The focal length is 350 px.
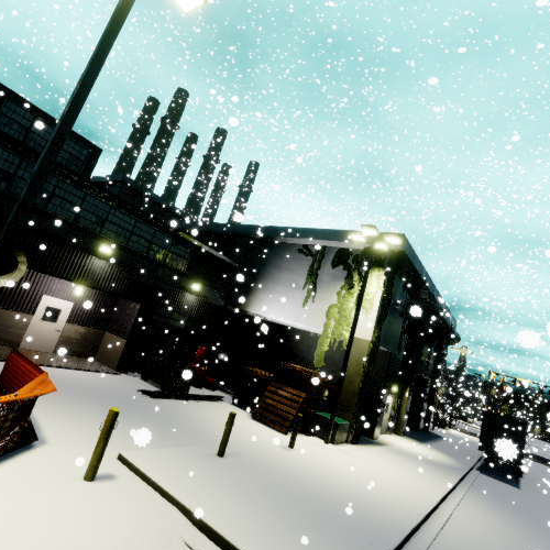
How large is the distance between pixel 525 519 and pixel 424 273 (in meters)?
12.6

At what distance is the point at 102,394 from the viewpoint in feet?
42.5

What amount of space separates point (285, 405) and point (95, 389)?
26.7 feet

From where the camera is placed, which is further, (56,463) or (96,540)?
(56,463)

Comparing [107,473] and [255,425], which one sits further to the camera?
[255,425]

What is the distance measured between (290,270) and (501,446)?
67.0 feet

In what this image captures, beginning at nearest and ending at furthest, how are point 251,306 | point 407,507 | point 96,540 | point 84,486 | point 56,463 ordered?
point 96,540, point 84,486, point 56,463, point 407,507, point 251,306

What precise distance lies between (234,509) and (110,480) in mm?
2560

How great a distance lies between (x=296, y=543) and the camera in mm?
6827

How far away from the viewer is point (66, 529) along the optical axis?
212 inches

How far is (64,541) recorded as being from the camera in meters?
5.13

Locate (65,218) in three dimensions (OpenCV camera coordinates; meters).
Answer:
(-8.85, -2.41, 14.54)

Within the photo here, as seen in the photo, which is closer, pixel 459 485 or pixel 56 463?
pixel 56 463

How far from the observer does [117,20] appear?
5979 mm

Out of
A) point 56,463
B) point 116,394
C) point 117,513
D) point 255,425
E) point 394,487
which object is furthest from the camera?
point 255,425

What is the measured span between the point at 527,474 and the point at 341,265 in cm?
2322

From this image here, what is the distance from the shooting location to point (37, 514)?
5.53m

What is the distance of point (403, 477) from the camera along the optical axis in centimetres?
1415

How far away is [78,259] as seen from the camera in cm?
1509

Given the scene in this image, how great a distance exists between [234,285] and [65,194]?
12.2 metres

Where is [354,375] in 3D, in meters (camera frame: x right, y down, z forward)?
(3.95, 4.95, 17.90)

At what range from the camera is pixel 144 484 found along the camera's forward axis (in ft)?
24.6

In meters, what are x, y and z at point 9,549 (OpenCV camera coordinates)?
(-3.43, 3.53, 4.68)
